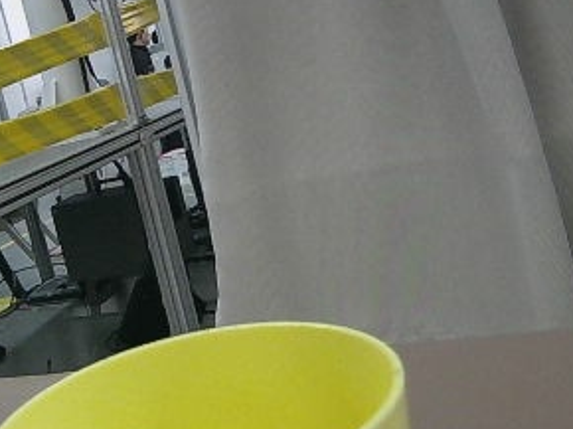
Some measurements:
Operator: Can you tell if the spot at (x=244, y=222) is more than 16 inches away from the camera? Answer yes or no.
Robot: Yes
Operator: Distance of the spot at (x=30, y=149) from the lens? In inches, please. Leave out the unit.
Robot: 73.1
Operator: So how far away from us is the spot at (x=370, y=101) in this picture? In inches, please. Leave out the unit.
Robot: 37.8
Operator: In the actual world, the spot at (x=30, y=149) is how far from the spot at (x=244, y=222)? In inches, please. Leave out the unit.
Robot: 38.8
